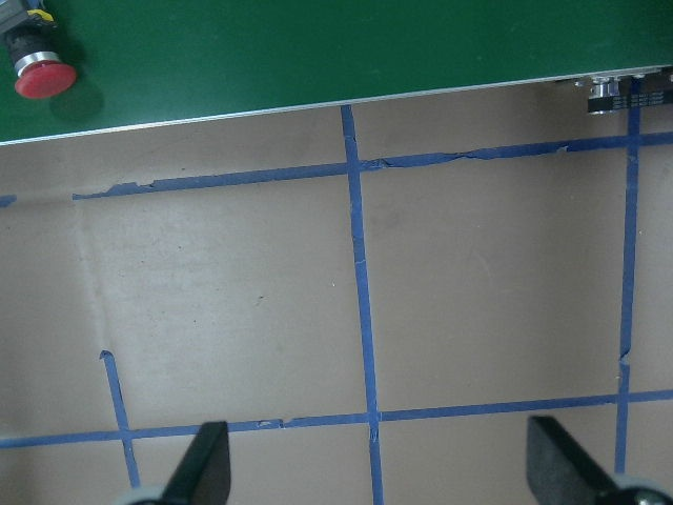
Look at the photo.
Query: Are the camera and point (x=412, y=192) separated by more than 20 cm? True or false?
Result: True.
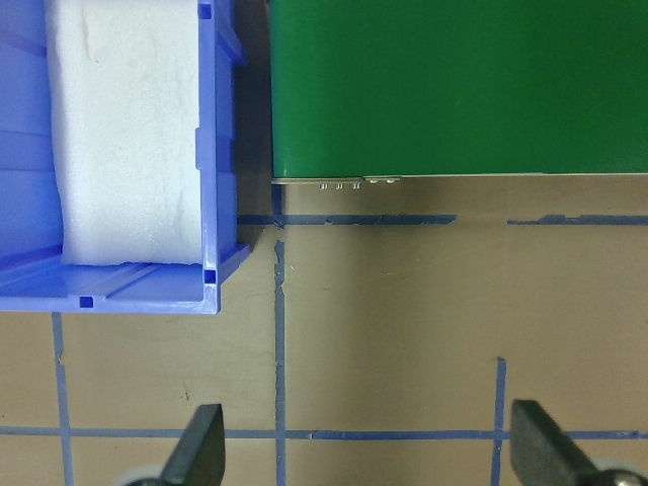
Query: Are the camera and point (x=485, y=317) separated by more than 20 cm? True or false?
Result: True.
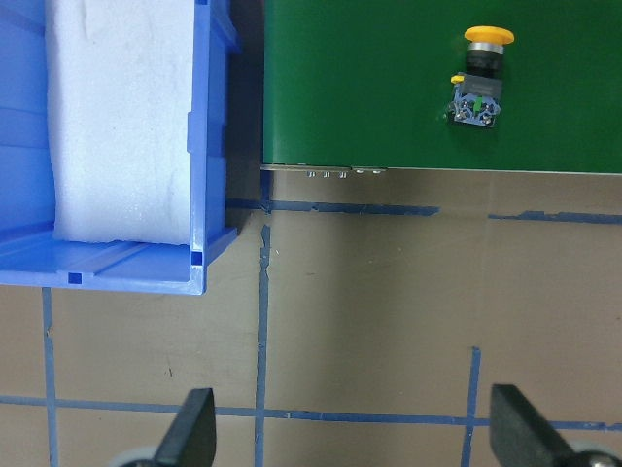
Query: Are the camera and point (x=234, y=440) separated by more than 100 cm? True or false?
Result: False.
